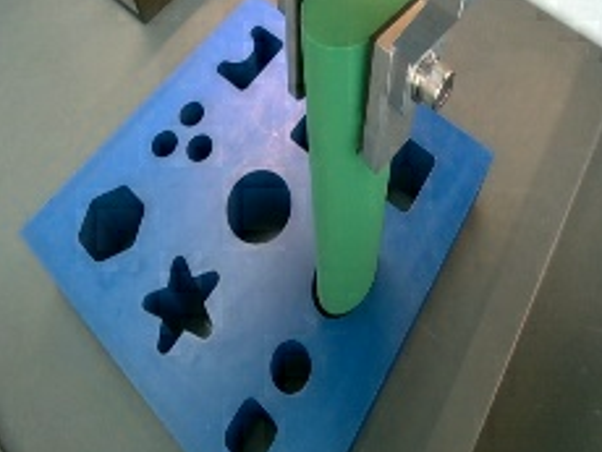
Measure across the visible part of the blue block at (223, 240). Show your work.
Real size ≈ 22.7 cm
Edge pixels: (96, 155), (394, 354)
Apparent size = √((394 - 96)² + (354 - 155)²) = 358 px
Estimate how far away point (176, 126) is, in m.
0.300
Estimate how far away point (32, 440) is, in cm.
25.9
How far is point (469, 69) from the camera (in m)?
0.385
